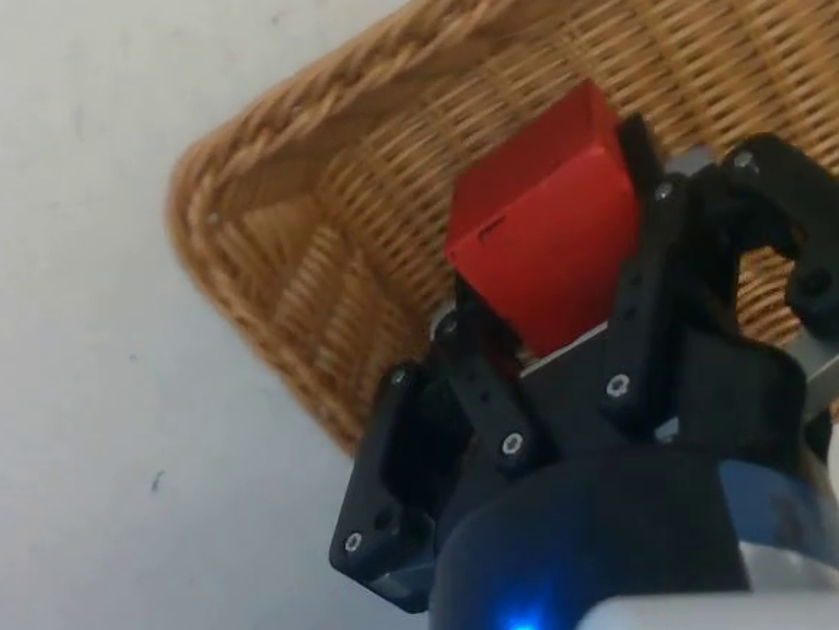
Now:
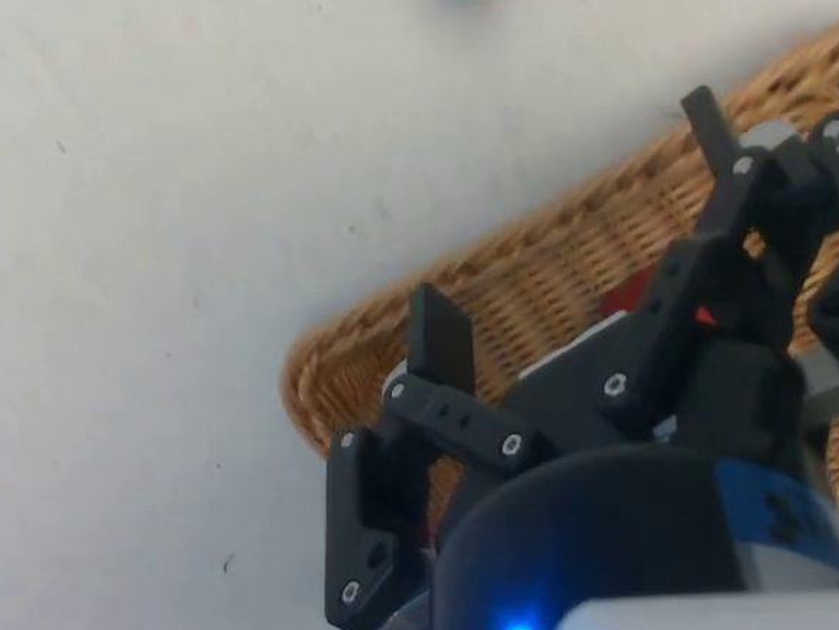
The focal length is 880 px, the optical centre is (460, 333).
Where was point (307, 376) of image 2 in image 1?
[199, 209]
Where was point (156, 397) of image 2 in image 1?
[43, 265]
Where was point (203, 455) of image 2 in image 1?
[113, 343]
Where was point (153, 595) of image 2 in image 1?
[74, 520]
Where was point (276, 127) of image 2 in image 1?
out of view
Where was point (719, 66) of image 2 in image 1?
out of view
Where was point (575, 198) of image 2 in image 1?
out of view
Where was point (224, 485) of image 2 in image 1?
[143, 383]
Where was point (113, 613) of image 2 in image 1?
[31, 541]
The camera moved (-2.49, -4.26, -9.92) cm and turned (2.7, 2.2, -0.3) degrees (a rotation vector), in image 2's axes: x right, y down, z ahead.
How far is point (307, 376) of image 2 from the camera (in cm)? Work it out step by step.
In image 1: (199, 209)
Lens distortion: small
Corrected for the turn = (199, 209) rotated by (-2.7, -2.2, 0.3) degrees = (164, 248)
Disparity in x = 164 - 307 = -143 px
Pixels from centre = 164 - 460 = -296 px
Depth = (focal length * move right - pixels from centre * move ahead) / disparity = (880 * (-2.49) - (-296) * (-9.92)) / (-143) = (-2191.2 - 2936.32) / (-143) = -5127.52 / (-143) = 35.9 cm
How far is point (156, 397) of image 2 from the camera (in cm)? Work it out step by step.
In image 1: (43, 265)
Lens distortion: small
Corrected for the turn = (43, 265) rotated by (-2.7, -2.2, 0.3) degrees = (2, 303)
Disparity in x = 2 - 156 = -154 px
Pixels from centre = 2 - 460 = -458 px
Depth = (focal length * move right - pixels from centre * move ahead) / disparity = (880 * (-2.49) - (-458) * (-9.92)) / (-154) = (-2191.2 - 4543.36) / (-154) = -6734.56 / (-154) = 43.7 cm
